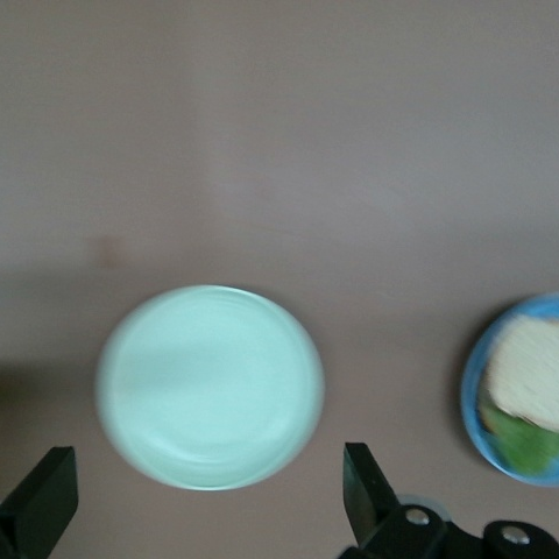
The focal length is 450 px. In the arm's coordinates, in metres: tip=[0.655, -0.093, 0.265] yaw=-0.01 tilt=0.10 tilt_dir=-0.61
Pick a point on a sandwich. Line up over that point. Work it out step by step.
Sandwich: at (553, 377)
Going straight down, the gripper lands at: (208, 312)
Offset right in the picture ≈ 0.347 m
Offset up in the picture ≈ -0.080 m
Picture right, in the arm's axes = (cos(yaw), sin(yaw)) = (cos(-0.01), sin(-0.01)) = (1.000, -0.010)
Picture up, in the arm's axes = (-sin(yaw), cos(yaw)) = (0.010, 1.000)
Move = offset right × picture right + offset up × picture up = 0.347 × (1.000, -0.010) + (-0.080) × (0.010, 1.000) = (0.346, -0.083) m
Goal = tip + move = (0.655, -0.093) + (0.346, -0.083) = (1.001, -0.176) m
Length of the move = √(0.346² + (-0.083)²) = 0.356 m
Lined up before moving (within 0.02 m)? 0.356 ≥ 0.02, so no
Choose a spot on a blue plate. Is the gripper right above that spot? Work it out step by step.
Blue plate: at (471, 403)
Going straight down, the gripper lands at: (208, 312)
Offset right in the picture ≈ 0.262 m
Offset up in the picture ≈ -0.103 m
Picture right, in the arm's axes = (cos(yaw), sin(yaw)) = (cos(-0.01), sin(-0.01)) = (1.000, -0.010)
Picture up, in the arm's axes = (-sin(yaw), cos(yaw)) = (0.010, 1.000)
Move = offset right × picture right + offset up × picture up = 0.262 × (1.000, -0.010) + (-0.103) × (0.010, 1.000) = (0.261, -0.106) m
Goal = tip + move = (0.655, -0.093) + (0.261, -0.106) = (0.916, -0.199) m
Length of the move = √(0.261² + (-0.106)²) = 0.282 m
Lined up (within 0.02 m)? 0.282 ≥ 0.02, so no
